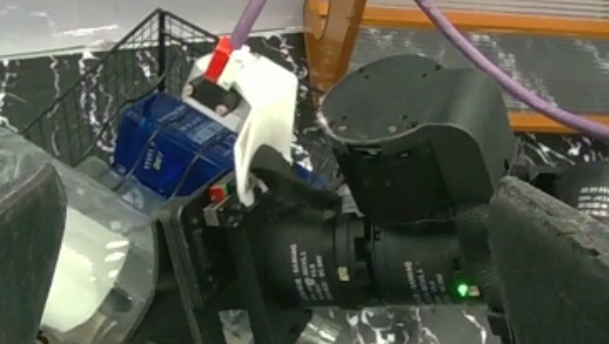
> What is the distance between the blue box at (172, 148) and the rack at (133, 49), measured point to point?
about 21.7 centimetres
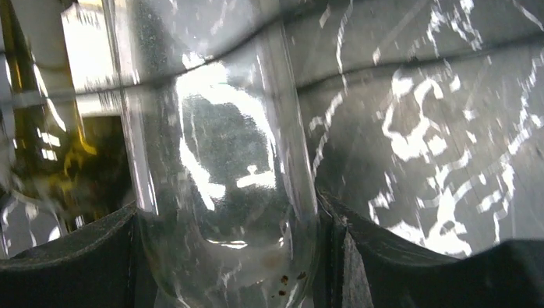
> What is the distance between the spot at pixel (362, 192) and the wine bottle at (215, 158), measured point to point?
about 9.8 centimetres
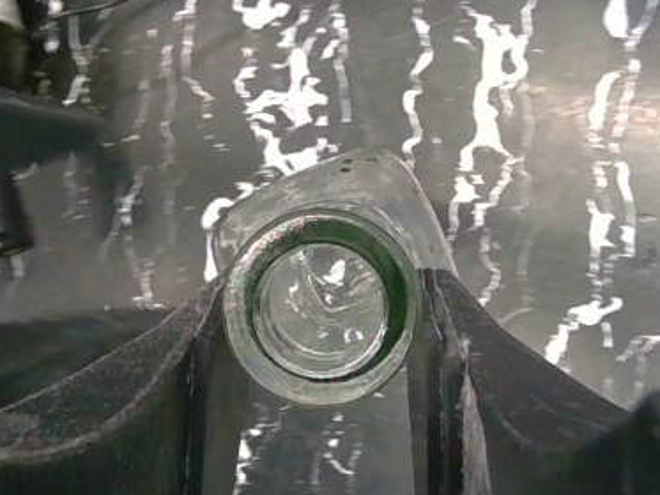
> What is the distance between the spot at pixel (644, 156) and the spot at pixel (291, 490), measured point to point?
about 24.7 centimetres
